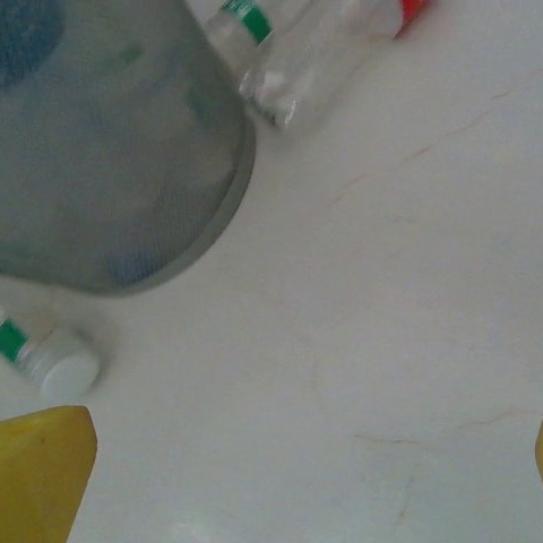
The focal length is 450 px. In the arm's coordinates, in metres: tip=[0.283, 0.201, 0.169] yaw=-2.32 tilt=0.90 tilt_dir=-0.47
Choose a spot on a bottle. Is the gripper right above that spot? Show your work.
Bottle: at (295, 82)
Going straight down, the gripper lands at: (410, 443)
Error right in the image ~ -0.064 m
Error up in the image ~ 0.251 m
Image right, in the arm's axes = (cos(yaw), sin(yaw)) = (cos(-2.32), sin(-2.32)) = (-0.681, -0.732)
Image up, in the arm's axes = (-sin(yaw), cos(yaw)) = (0.732, -0.681)
Move = error right * image right + error up * image up = -0.064 * (-0.681, -0.732) + 0.251 * (0.732, -0.681) = (0.227, -0.124) m
Goal = tip + move = (0.283, 0.201) + (0.227, -0.124) = (0.510, 0.077) m
Length of the move = sqrt(0.227**2 + (-0.124)**2) = 0.259 m
Lined up (within 0.02 m)? 0.259 >= 0.02, so no
